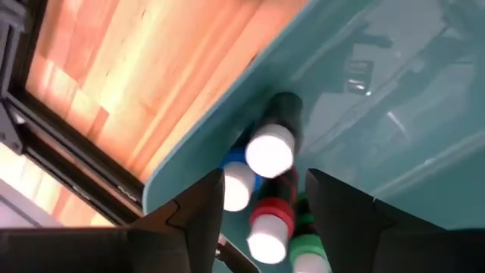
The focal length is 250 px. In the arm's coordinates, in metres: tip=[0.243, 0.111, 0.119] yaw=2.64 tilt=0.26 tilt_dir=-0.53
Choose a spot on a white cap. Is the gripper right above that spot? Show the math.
White cap: at (270, 149)
Spot straight below the gripper: (275, 158)
Offset right in the image ~ -0.003 m
Offset up in the image ~ 0.005 m
Image right, in the arm's axes = (cos(yaw), sin(yaw)) = (cos(2.64), sin(2.64)) = (-0.877, 0.481)
Image up, in the arm's axes = (-sin(yaw), cos(yaw)) = (-0.481, -0.877)
Move = offset right * image right + offset up * image up = -0.003 * (-0.877, 0.481) + 0.005 * (-0.481, -0.877) = (0.000, -0.006) m
New position = tip + move = (0.243, 0.111) + (0.000, -0.006) = (0.243, 0.105) m
Length of the move = sqrt(0.000**2 + (-0.006)**2) = 0.006 m
Lined up (within 0.02 m)? 0.006 < 0.02, so yes
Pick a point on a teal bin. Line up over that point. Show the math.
Teal bin: at (377, 60)
Spot straight below the gripper: (275, 158)
Offset right in the image ~ 0.065 m
Offset up in the image ~ 0.048 m
Image right, in the arm's axes = (cos(yaw), sin(yaw)) = (cos(2.64), sin(2.64)) = (-0.877, 0.481)
Image up, in the arm's axes = (-sin(yaw), cos(yaw)) = (-0.481, -0.877)
Move = offset right * image right + offset up * image up = 0.065 * (-0.877, 0.481) + 0.048 * (-0.481, -0.877) = (-0.080, -0.011) m
New position = tip + move = (0.243, 0.111) + (-0.080, -0.011) = (0.163, 0.100) m
Length of the move = sqrt((-0.080)**2 + (-0.011)**2) = 0.081 m
Already lined up (within 0.02 m)? 0.081 >= 0.02, so no
